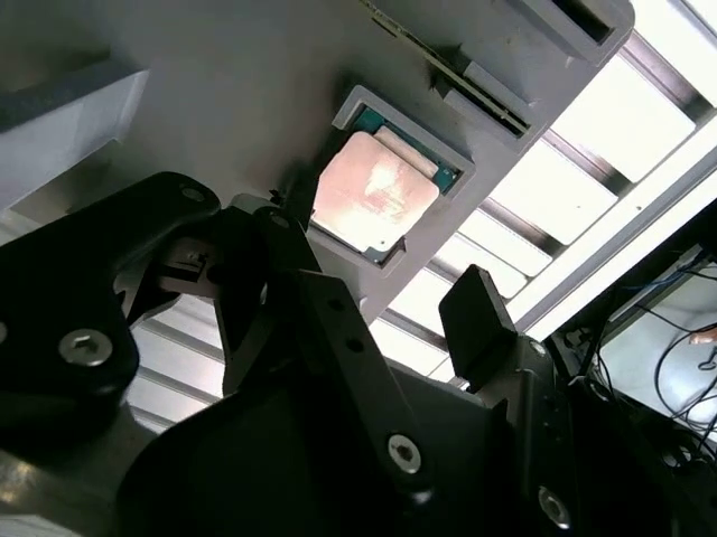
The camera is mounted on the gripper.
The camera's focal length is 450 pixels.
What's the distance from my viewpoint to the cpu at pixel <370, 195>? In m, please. The camera is separated from the cpu at pixel <370, 195> by 0.178 m.
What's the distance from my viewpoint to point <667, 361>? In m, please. The camera is separated from point <667, 361> by 1.240 m.
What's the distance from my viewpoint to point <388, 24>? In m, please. The camera is separated from point <388, 24> by 0.137 m.
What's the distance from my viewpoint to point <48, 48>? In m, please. The camera is separated from point <48, 48> by 0.163 m.
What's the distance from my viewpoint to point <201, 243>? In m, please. The camera is separated from point <201, 243> by 0.098 m.
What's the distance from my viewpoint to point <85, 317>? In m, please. The camera is separated from point <85, 317> by 0.065 m.
